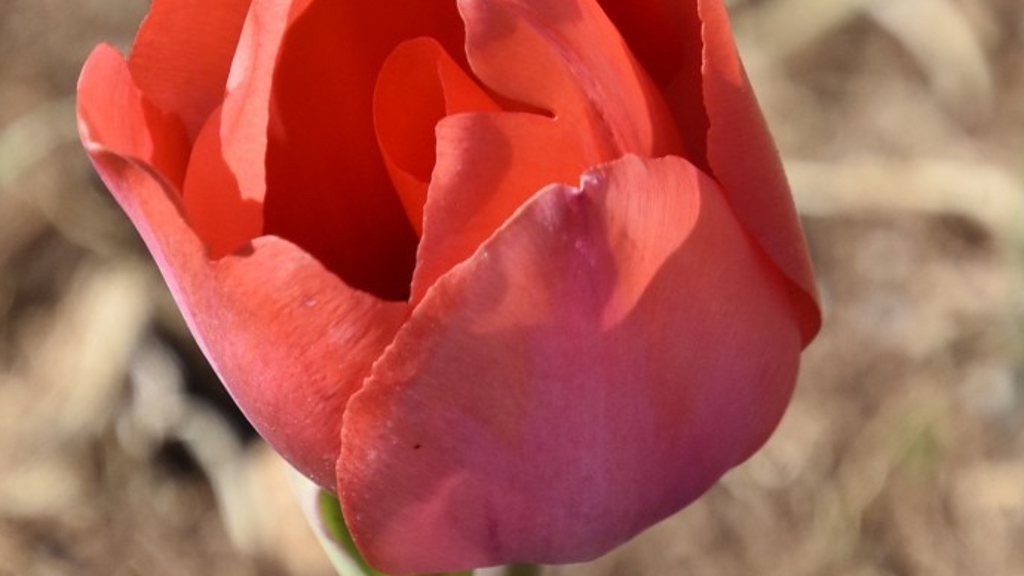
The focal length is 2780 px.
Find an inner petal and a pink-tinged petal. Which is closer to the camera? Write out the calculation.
Inner petal: at (349, 66), depth ≈ 23.1 cm
Pink-tinged petal: at (569, 380), depth ≈ 20.7 cm
Depths: 20.7 < 23.1
Answer: pink-tinged petal
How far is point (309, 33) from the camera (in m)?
0.227
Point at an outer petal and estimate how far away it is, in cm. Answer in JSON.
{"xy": [704, 61], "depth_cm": 21.1}
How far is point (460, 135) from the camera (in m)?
0.206
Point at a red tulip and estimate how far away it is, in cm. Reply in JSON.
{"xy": [462, 193], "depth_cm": 20.7}
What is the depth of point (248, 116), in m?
0.219
